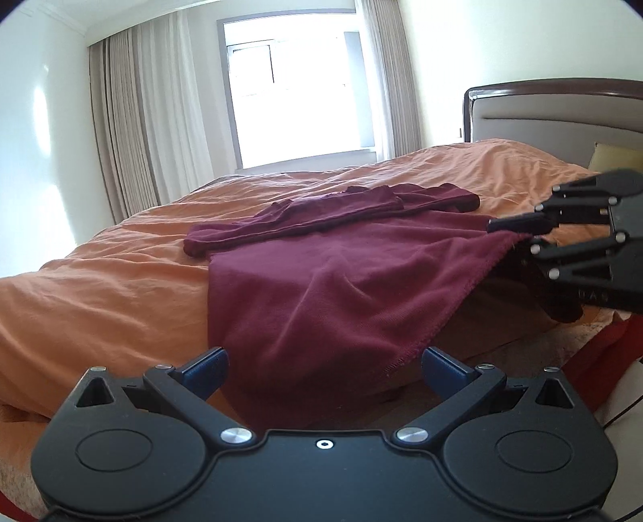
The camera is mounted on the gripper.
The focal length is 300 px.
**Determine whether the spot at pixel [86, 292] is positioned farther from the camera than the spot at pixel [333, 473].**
Yes

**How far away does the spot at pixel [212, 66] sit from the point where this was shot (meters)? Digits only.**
2.16

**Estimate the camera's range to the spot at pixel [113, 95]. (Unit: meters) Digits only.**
1.89

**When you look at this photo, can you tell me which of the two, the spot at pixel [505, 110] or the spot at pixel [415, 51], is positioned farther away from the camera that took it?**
spot at pixel [415, 51]

